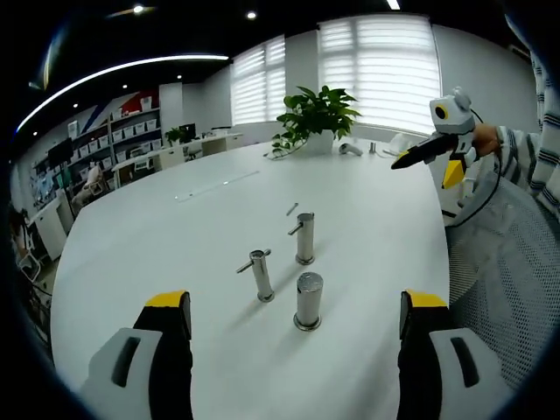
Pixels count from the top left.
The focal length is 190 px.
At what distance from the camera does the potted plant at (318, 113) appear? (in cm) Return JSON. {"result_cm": 76.5}
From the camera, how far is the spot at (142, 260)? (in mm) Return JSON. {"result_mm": 224}
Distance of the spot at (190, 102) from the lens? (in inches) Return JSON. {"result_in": 162.4}
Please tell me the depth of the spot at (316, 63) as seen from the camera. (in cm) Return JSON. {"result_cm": 211.9}
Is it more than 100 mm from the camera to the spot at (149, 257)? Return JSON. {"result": true}
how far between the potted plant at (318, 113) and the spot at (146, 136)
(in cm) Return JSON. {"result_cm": 498.8}
